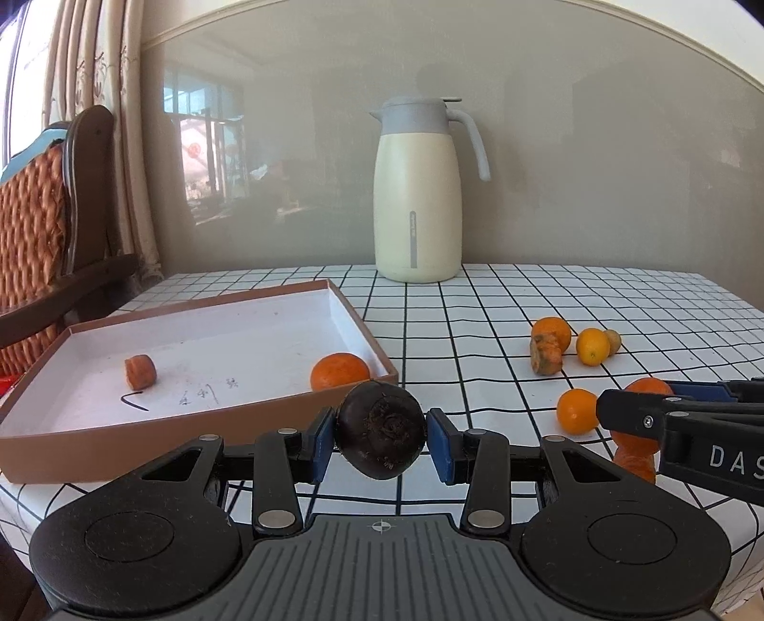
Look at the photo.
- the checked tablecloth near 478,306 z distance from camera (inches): 17
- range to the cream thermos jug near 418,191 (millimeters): 456
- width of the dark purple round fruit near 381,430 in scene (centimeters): 4
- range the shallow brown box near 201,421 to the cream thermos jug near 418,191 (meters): 0.39
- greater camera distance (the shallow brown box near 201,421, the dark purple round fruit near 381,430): shallow brown box
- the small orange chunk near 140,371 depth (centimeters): 26
